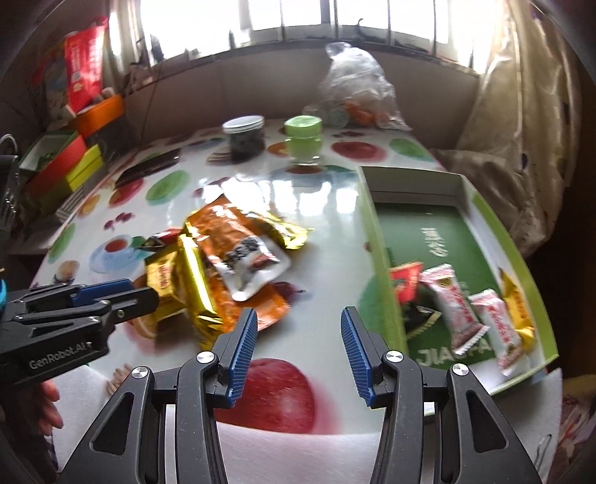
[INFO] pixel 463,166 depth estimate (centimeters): 44
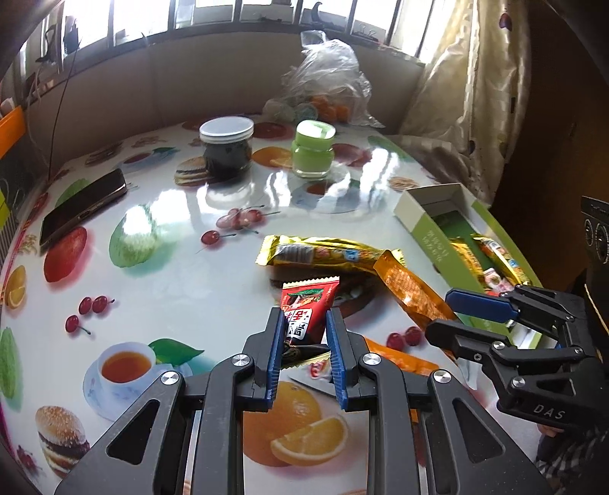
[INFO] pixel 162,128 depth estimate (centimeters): 36
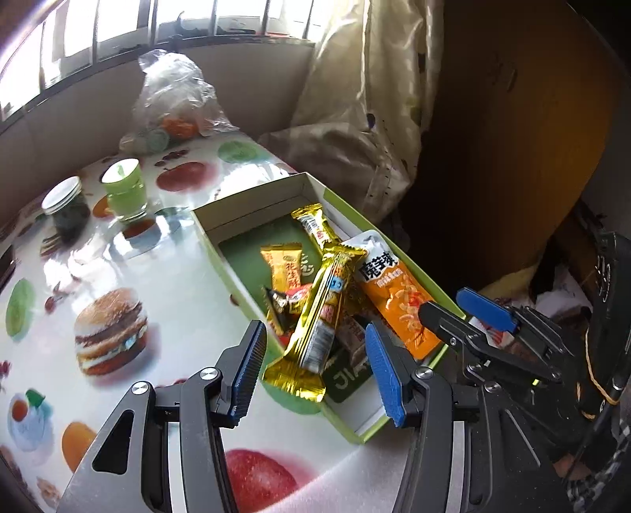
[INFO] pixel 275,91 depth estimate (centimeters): 53
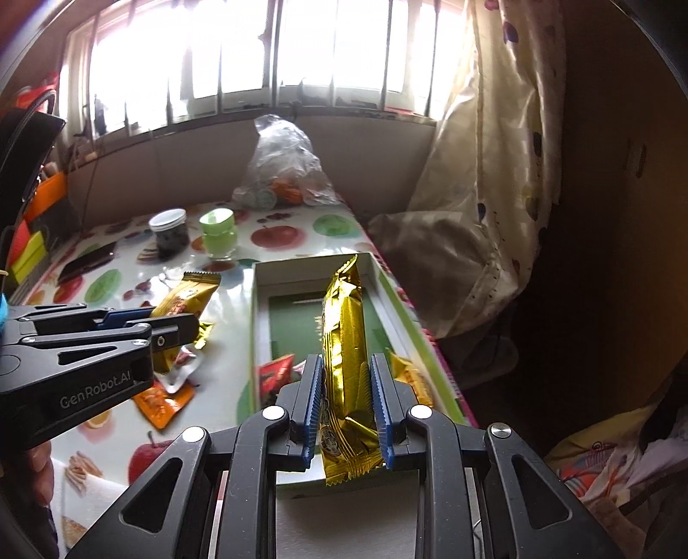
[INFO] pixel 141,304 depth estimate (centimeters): 28
